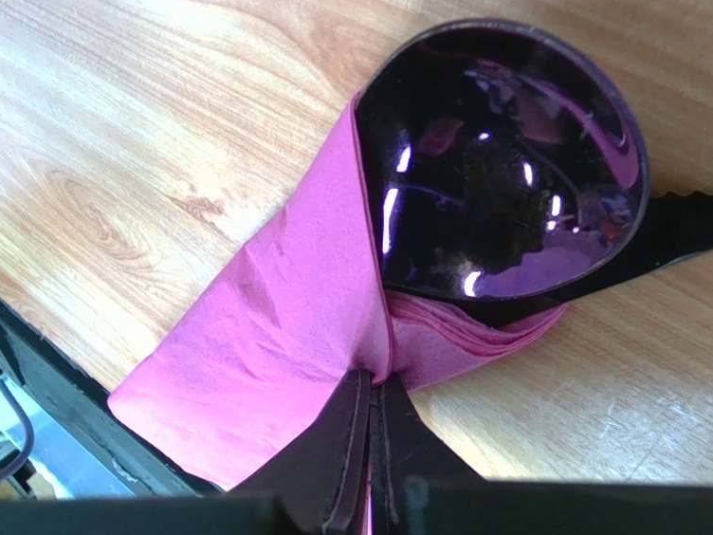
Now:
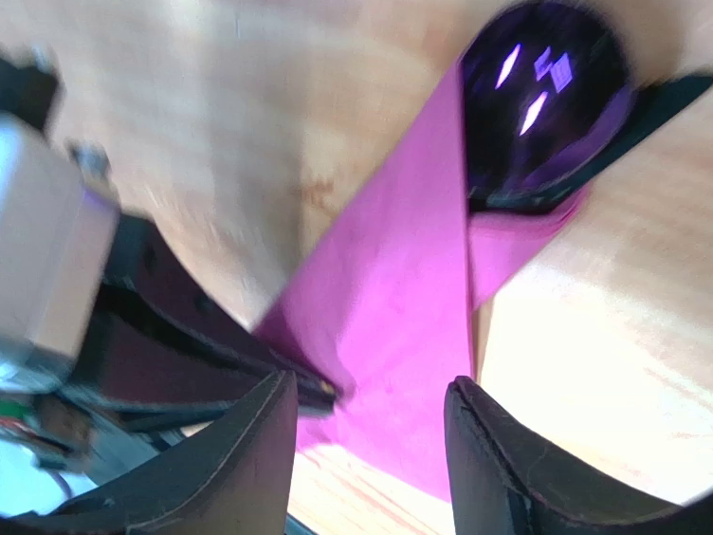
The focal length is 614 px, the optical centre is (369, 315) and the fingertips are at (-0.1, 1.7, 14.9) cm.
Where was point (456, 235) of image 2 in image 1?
[371, 315]
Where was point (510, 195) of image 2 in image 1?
[448, 289]
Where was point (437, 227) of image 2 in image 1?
[345, 303]
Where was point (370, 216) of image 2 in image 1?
[266, 272]
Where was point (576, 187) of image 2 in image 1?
[555, 302]
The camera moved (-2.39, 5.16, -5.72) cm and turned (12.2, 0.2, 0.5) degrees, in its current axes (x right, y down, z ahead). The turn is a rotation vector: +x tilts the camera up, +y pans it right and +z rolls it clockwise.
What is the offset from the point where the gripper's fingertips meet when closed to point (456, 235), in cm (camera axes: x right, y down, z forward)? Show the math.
Same point in image 1: (371, 315)
Lens distortion: small
Corrected for the turn = (371, 315) rotated by (-12.2, -0.2, -0.5) degrees = (369, 448)
Parallax in y = 448 − 235 = 213 px
Pixels from centre = 448 − 315 = 133 px
Depth = (focal length × move down − pixels from centre × move ahead) / parallax = (614 × 5.16 − 133 × (-5.72)) / 213 = (3168.24 − (-760.76)) / 213 = 3929 / 213 = 18.4 cm
Right of the camera = (x − centre x) × depth / focal length = (456 − 369) × 18.4 / 614 = 2.6 cm
Down from the camera = (y − centre y) × depth / focal length = (235 − 315) × 18.4 / 614 = -2.4 cm
Offset = (right, down, depth) − fingertips = (2.6, -2.4, 18.4) − (-0.1, 1.7, 14.9) = (2.7, -4.1, 3.5) cm
Between the fingers? no
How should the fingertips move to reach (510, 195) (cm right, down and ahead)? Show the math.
Same point in image 1: (448, 289)
Lens distortion: small
Corrected for the turn = (448, 289) rotated by (-12.2, -0.2, -0.5) degrees = (447, 420)
Parallax in y = 420 − 195 = 225 px
Pixels from centre = 420 − 315 = 105 px
Depth = (focal length × move down − pixels from centre × move ahead) / parallax = (614 × 5.16 − 105 × (-5.72)) / 225 = (3168.24 − (-600.6)) / 225 = 3768.84 / 225 = 16.8 cm
Right of the camera = (x − centre x) × depth / focal length = (510 − 369) × 16.8 / 614 = 3.9 cm
Down from the camera = (y − centre y) × depth / focal length = (195 − 315) × 16.8 / 614 = -3.3 cm
Offset = (right, down, depth) − fingertips = (3.9, -3.3, 16.8) − (-0.1, 1.7, 14.9) = (4.0, -5.0, 1.9) cm
Between the fingers? no
